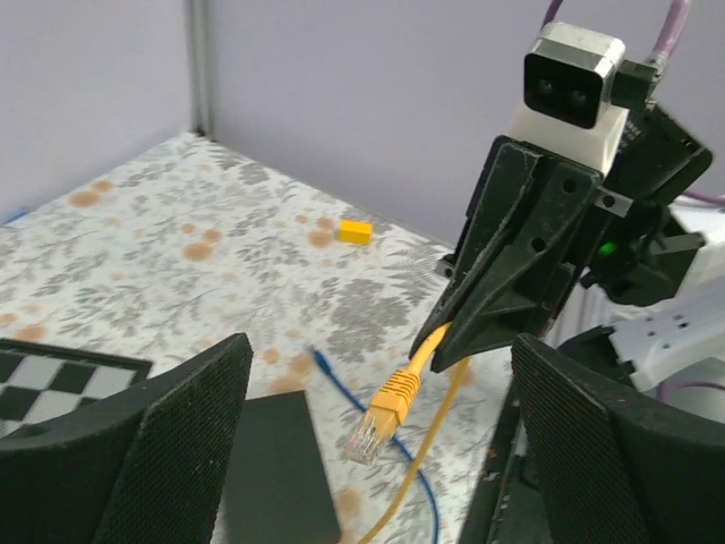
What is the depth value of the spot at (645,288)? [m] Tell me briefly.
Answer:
Roughly 0.342 m from the viewpoint.
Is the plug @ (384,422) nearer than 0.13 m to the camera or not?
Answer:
no
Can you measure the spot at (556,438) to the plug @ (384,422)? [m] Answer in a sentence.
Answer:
My estimate is 0.082 m.
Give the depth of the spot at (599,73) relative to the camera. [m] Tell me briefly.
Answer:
Somewhere near 0.213 m.
